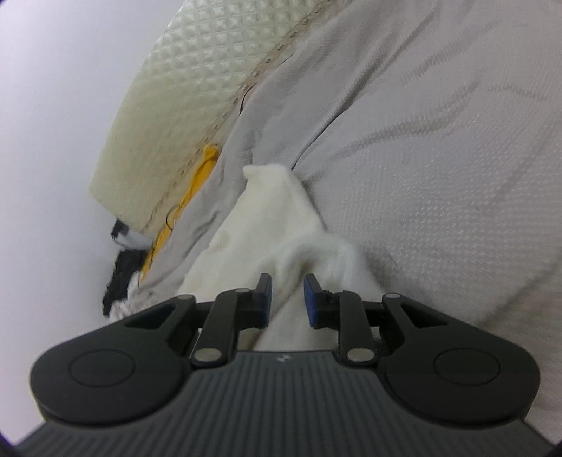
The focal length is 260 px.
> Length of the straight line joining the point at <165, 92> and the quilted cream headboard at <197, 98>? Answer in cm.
Roughly 11.6 centimetres in a straight line.
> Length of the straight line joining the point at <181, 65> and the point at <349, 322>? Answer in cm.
Roughly 86.6 centimetres in a straight line.
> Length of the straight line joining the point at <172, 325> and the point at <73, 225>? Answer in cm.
Roughly 147.5 centimetres in a straight line.
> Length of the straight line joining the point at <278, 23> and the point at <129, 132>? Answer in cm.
Roughly 61.8 centimetres in a straight line.
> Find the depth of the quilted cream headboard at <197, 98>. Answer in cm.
Around 73.6 centimetres.
